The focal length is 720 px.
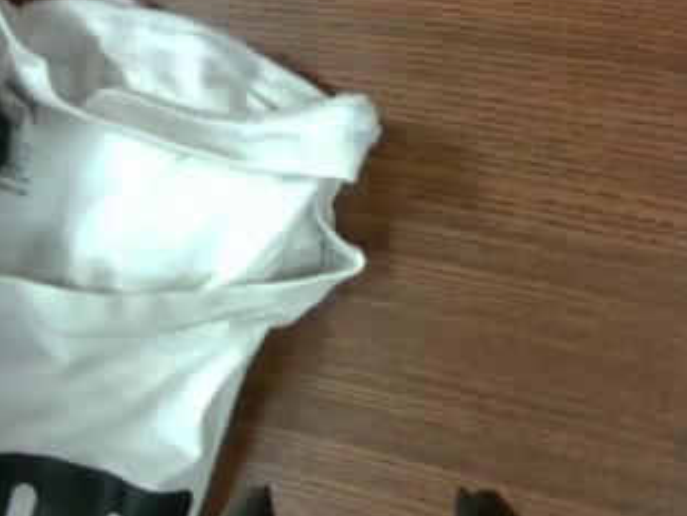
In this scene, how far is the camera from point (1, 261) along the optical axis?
21.8 centimetres

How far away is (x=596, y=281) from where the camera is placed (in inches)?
8.44

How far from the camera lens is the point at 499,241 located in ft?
0.725

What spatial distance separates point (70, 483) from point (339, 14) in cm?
16.7

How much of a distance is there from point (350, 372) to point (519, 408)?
0.179 ft

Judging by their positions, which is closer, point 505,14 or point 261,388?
point 505,14

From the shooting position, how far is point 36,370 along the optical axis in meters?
0.219

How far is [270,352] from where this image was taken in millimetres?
241

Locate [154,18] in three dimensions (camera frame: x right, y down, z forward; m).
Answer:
(-0.053, -0.068, 0.207)

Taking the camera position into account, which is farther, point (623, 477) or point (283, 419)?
point (283, 419)

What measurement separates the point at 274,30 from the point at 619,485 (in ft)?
0.590

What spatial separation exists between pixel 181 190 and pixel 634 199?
0.434ft

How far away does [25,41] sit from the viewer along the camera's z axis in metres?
0.202

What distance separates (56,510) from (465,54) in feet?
0.612

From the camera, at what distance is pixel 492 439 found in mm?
224

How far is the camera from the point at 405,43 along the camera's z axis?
226mm

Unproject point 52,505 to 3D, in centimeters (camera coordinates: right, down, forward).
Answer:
(-8.7, 7.5, 22.1)

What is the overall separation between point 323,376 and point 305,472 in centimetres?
3.3

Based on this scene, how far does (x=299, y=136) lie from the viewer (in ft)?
0.632

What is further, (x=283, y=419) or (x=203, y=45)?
(x=283, y=419)

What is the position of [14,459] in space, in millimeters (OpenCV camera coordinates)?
(-98, 60, 221)
